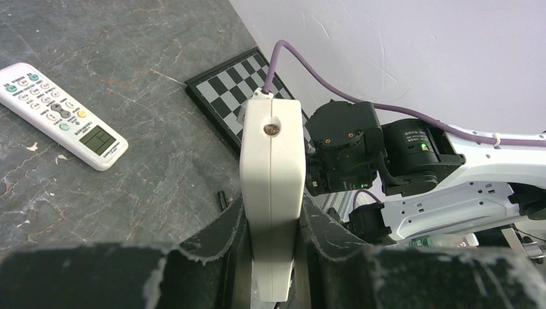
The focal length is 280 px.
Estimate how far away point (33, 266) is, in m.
0.033
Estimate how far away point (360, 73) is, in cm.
73.0
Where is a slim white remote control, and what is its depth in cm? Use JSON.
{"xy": [33, 96], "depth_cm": 27.6}
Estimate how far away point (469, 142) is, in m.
0.317
